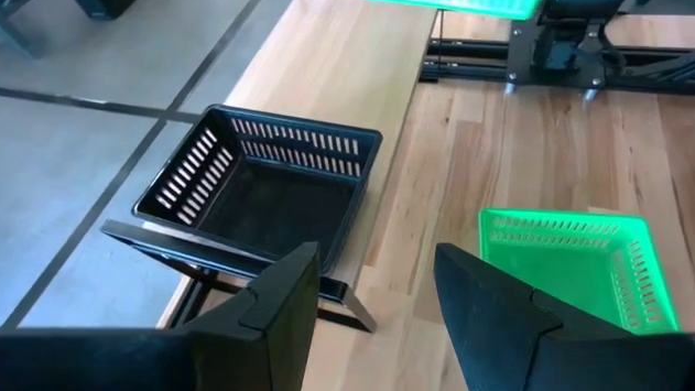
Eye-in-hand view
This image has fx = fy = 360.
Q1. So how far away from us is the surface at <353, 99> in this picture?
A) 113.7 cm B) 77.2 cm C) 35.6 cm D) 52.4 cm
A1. C

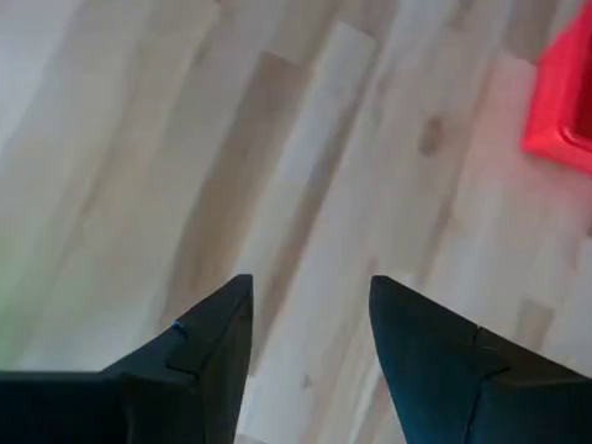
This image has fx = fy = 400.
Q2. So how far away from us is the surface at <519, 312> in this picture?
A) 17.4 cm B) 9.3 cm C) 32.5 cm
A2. C

